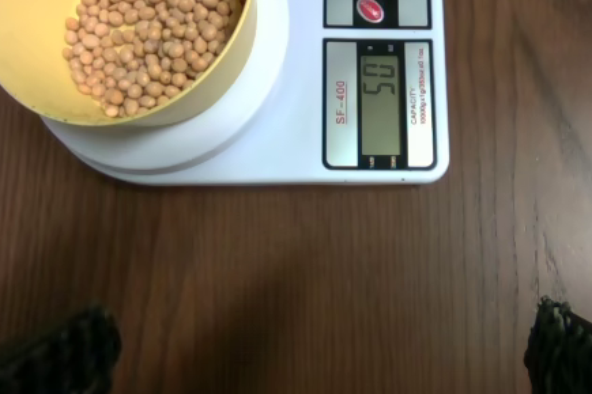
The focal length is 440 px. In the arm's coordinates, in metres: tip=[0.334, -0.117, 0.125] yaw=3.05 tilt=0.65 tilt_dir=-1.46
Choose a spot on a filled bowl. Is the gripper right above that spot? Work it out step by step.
Filled bowl: at (14, 0)
Where the gripper would land: (362, 291)
Gap right in the picture ~ -0.145 m
Gap up in the picture ~ 0.125 m
Picture right, in the arm's axes = (cos(yaw), sin(yaw)) = (cos(3.05), sin(3.05)) = (-0.996, 0.091)
Picture up, in the arm's axes = (-sin(yaw), cos(yaw)) = (-0.091, -0.996)
Move = gap right * picture right + gap up * picture up = -0.145 * (-0.996, 0.091) + 0.125 * (-0.091, -0.996) = (0.133, -0.138) m
Target = tip + move = (0.334, -0.117) + (0.133, -0.138) = (0.467, -0.255) m
Distance to move = sqrt(0.133**2 + (-0.138)**2) = 0.192 m
Lined up (within 0.02 m)? 0.192 >= 0.02, so no
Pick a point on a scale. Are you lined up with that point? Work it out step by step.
Scale: at (297, 136)
Where the gripper would land: (362, 291)
Gap right in the picture ~ -0.030 m
Gap up in the picture ~ 0.074 m
Picture right, in the arm's axes = (cos(yaw), sin(yaw)) = (cos(3.05), sin(3.05)) = (-0.996, 0.091)
Picture up, in the arm's axes = (-sin(yaw), cos(yaw)) = (-0.091, -0.996)
Move = gap right * picture right + gap up * picture up = -0.030 * (-0.996, 0.091) + 0.074 * (-0.091, -0.996) = (0.023, -0.076) m
Target = tip + move = (0.334, -0.117) + (0.023, -0.076) = (0.357, -0.193) m
Distance to move = sqrt(0.023**2 + (-0.076)**2) = 0.079 m
Lined up (within 0.02 m)? 0.079 >= 0.02, so no
